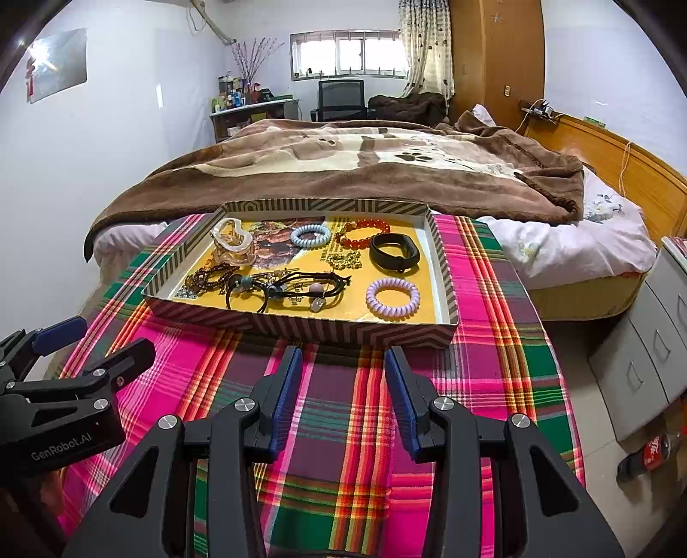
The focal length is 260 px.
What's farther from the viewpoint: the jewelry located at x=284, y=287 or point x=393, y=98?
Between the jewelry located at x=284, y=287 and point x=393, y=98, the object deeper in the scene is point x=393, y=98.
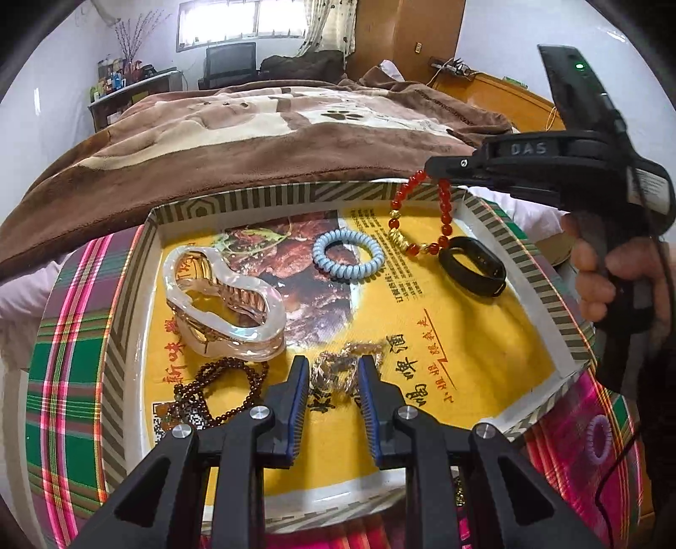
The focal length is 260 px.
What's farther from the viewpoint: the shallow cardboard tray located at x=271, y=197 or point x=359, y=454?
Between the shallow cardboard tray located at x=271, y=197 and point x=359, y=454, the object deeper in the scene is the shallow cardboard tray located at x=271, y=197.
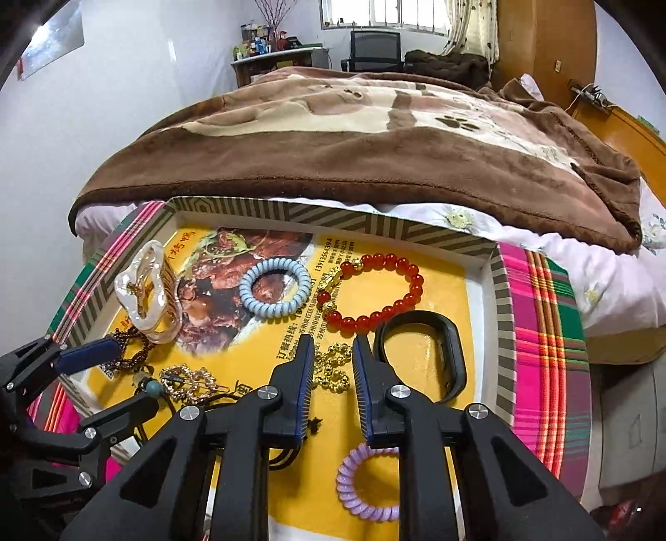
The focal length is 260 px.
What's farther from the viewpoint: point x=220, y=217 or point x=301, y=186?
Between point x=220, y=217 and point x=301, y=186, the object deeper in the scene is point x=301, y=186.
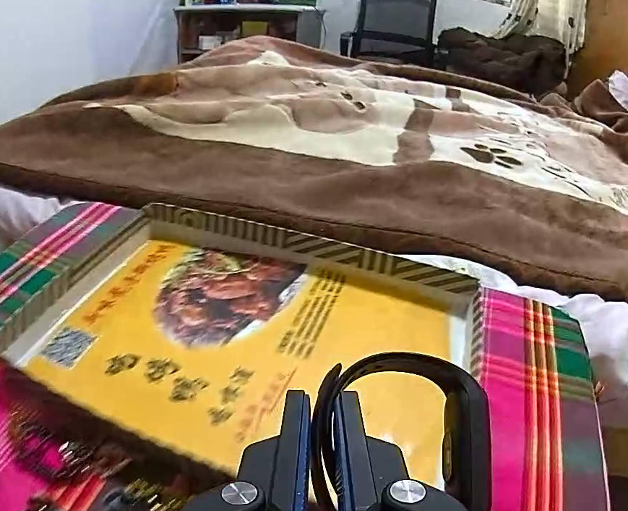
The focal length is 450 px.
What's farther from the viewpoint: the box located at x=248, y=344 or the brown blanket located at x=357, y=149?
Between the box located at x=248, y=344 and the brown blanket located at x=357, y=149, the object deeper in the scene is the brown blanket.
